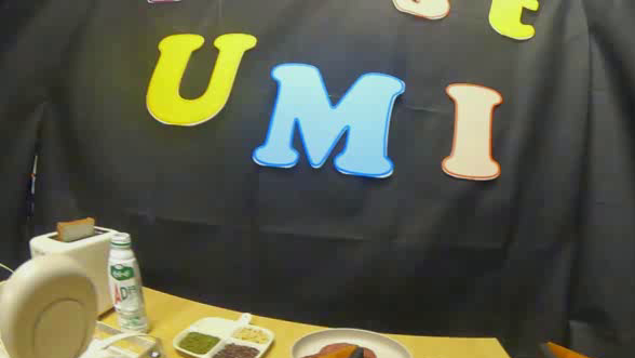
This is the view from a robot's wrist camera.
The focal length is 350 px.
For the log: distance between the spot at (326, 58) and the spot at (314, 319)?
1: 75.7 centimetres
2: 153.0 centimetres
1
Checking: how far is the spot at (395, 148) from the spot at (497, 183)?
1: 28.2 centimetres
2: 61.8 centimetres
1
I want to know how far the spot at (271, 137) is from the camera.
1: 167.2 centimetres
2: 89.0 centimetres
3: 314.2 centimetres
2
